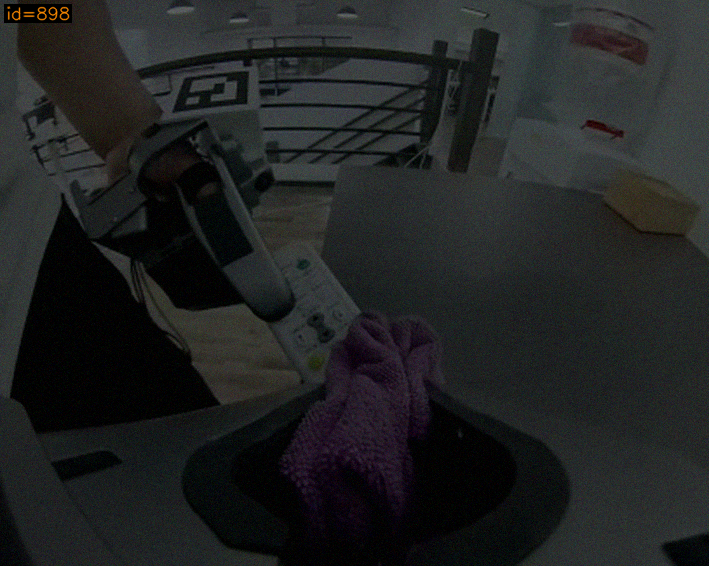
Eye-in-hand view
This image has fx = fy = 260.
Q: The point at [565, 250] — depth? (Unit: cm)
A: 27.4 centimeters.
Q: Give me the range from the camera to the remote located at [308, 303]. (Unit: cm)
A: 15.4 centimeters.
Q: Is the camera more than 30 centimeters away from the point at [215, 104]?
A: No.
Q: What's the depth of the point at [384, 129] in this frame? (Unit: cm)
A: 232.9 centimeters.
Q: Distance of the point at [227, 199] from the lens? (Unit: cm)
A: 13.7 centimeters.
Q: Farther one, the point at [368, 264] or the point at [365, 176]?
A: The point at [365, 176].
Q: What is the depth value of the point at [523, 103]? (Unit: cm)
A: 279.2 centimeters.
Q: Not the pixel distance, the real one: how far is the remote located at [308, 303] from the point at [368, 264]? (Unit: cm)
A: 10.5 centimeters.
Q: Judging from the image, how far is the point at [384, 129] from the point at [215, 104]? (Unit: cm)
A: 263.4 centimeters.
